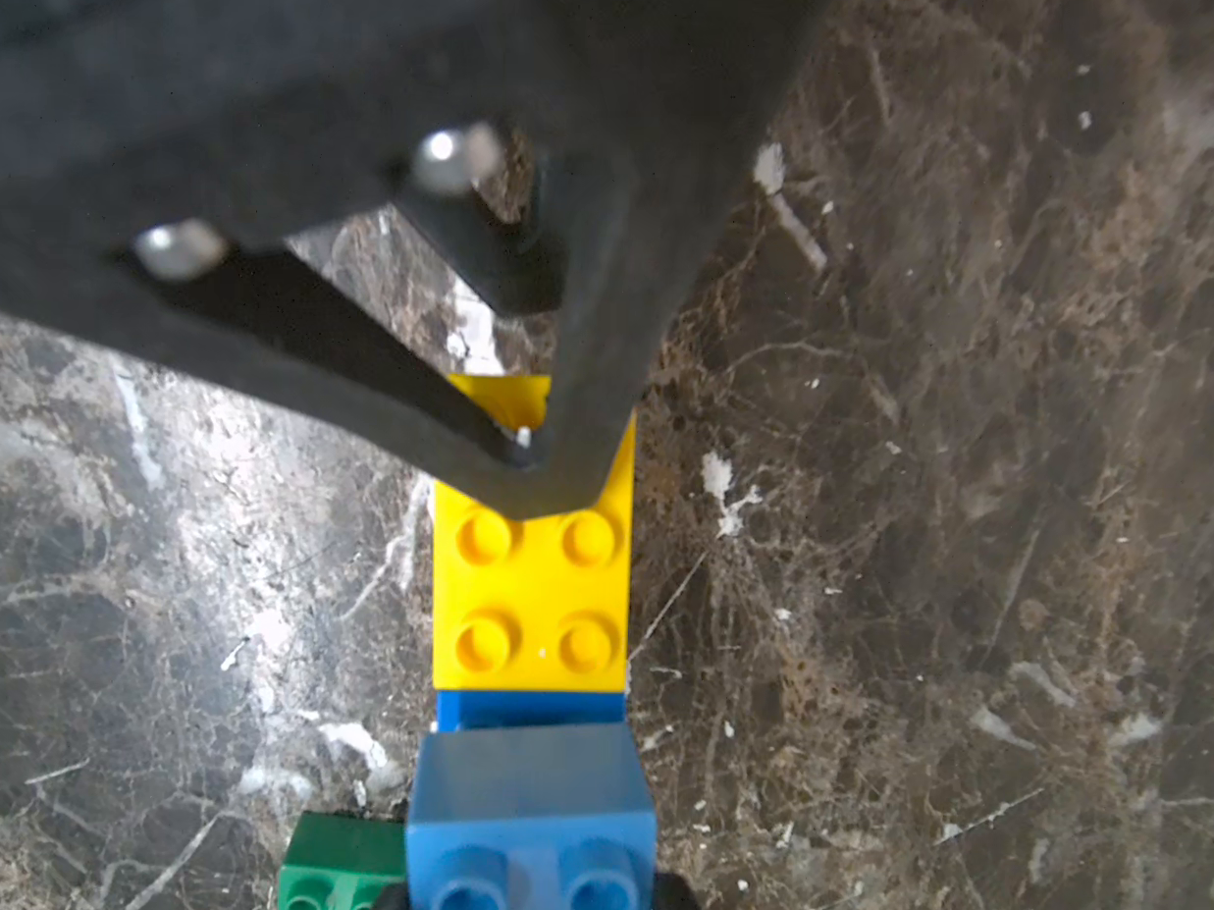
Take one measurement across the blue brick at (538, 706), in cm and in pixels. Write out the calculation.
True size ~ 3.2 cm
Opposite edges: (437, 711), (625, 702)
Size in the image = sqrt((625 - 437)**2 + (711 - 702)**2) = 188 px
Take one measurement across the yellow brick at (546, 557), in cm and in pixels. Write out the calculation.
True size ~ 3.1 cm
Opposite edges: (434, 556), (629, 559)
Size in the image = sqrt((629 - 434)**2 + (559 - 556)**2) = 195 px
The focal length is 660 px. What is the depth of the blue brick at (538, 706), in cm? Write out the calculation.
Depth = focal length * true size / size in the image = 660 * 3.2 / 188 = 11.2 cm
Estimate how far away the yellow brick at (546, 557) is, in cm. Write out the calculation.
Depth = focal length * true size / size in the image = 660 * 3.1 / 195 = 10.5 cm
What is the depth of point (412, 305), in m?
0.147
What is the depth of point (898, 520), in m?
0.168
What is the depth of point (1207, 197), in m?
0.150
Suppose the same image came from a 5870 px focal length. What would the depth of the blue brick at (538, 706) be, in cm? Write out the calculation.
Depth = focal length * true size / size in the image = 5870 * 3.2 / 188 = 99.9 cm
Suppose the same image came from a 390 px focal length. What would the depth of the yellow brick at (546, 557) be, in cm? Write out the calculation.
Depth = focal length * true size / size in the image = 390 * 3.1 / 195 = 6.2 cm
